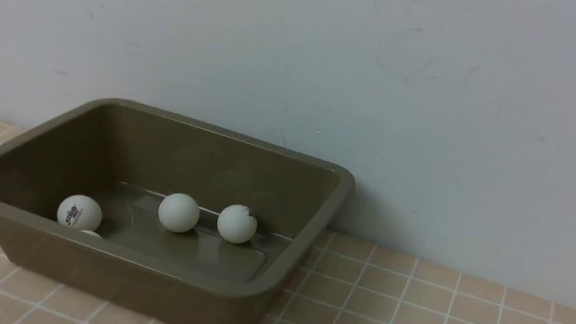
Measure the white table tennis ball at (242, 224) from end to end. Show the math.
Actual size ≈ 4.0 cm
Opposite edges: (217, 224), (257, 224)
Apparent size = 257 − 217 = 40 px
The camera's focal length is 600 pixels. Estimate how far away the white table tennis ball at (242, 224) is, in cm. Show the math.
Depth = focal length × actual size / apparent size = 600 × 4.0 / 40 = 60.0 cm
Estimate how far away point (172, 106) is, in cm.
68.3
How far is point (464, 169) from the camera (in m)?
0.591
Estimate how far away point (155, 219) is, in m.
0.635
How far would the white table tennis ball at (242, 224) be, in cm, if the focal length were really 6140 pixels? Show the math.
Depth = focal length × actual size / apparent size = 6140 × 4.0 / 40 = 614.0 cm
